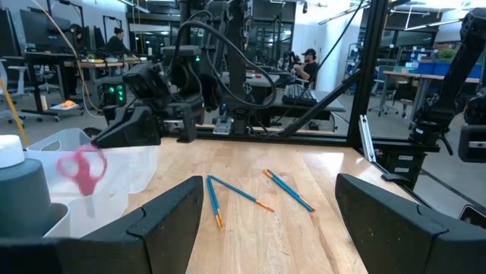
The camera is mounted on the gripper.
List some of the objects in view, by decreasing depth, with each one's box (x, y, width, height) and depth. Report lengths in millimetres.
1. computer monitor: [94, 27, 12, 22], 4777 mm
2. office chair: [392, 81, 25, 38], 4602 mm
3. office chair: [36, 65, 25, 29], 3905 mm
4. blue storage bin: [416, 62, 20, 13], 3617 mm
5. computer monitor: [20, 10, 52, 42], 3567 mm
6. clear plastic bin: [27, 129, 131, 108], 412 mm
7. gray bottle: [0, 135, 55, 102], 216 mm

